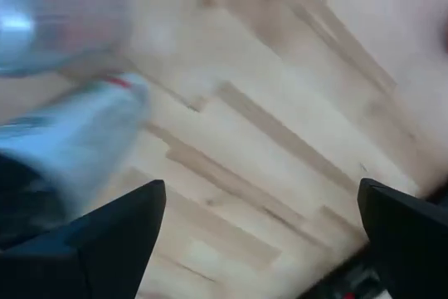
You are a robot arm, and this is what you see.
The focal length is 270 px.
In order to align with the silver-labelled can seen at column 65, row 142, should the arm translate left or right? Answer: Left.
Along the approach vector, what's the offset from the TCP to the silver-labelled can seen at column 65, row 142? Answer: ~0.9in.
